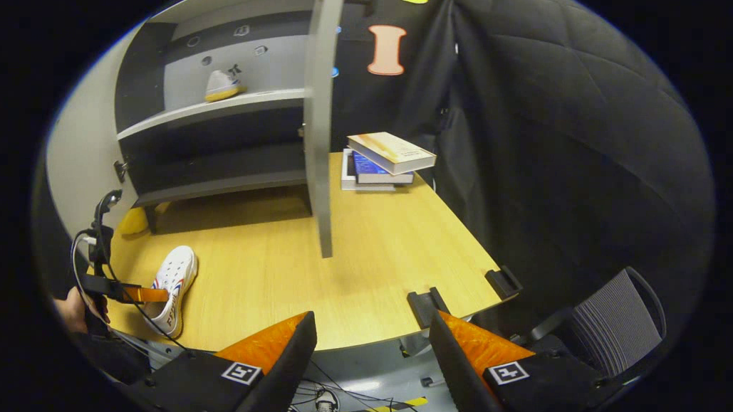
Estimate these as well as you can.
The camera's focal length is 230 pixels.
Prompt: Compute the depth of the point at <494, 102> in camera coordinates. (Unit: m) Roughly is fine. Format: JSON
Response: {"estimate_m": 0.66}

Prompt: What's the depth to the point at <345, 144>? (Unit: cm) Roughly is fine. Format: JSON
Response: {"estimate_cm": 90}

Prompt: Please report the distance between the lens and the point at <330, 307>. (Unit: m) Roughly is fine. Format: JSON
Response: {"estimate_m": 0.33}

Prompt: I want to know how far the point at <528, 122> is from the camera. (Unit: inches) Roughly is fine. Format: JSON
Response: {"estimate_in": 22}

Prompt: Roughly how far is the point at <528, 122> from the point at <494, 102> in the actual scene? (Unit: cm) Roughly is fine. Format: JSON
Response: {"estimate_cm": 17}

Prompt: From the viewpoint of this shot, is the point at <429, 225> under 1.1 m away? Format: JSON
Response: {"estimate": true}

